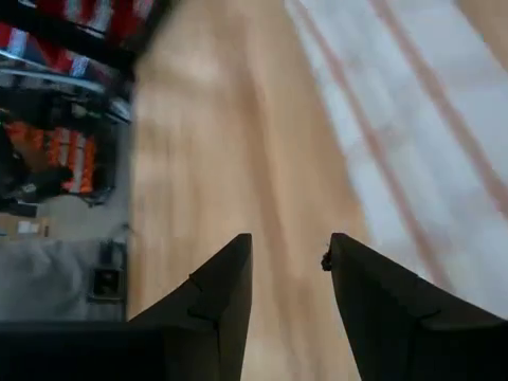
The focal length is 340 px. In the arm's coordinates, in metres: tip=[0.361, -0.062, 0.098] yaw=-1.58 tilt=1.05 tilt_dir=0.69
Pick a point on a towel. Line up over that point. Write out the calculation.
Towel: pixel (454, 139)
Going straight down, the gripper lands at: (440, 278)
Offset right in the image ≈ 0.022 m
Offset up in the image ≈ 0.073 m
Image right, in the arm's axes = (cos(yaw), sin(yaw)) = (cos(-1.58), sin(-1.58)) = (-0.009, -1.000)
Image up, in the arm's axes = (-sin(yaw), cos(yaw)) = (1.000, -0.009)
Move = offset right × image right + offset up × image up = 0.022 × (-0.009, -1.000) + 0.073 × (1.000, -0.009) = (0.073, -0.023) m
Target = tip + move = (0.361, -0.062) + (0.073, -0.023) = (0.434, -0.085) m
Distance to move = √(0.073² + (-0.023)²) = 0.077 m
Lined up before the move (within 0.02 m)? 0.077 ≥ 0.02, so no
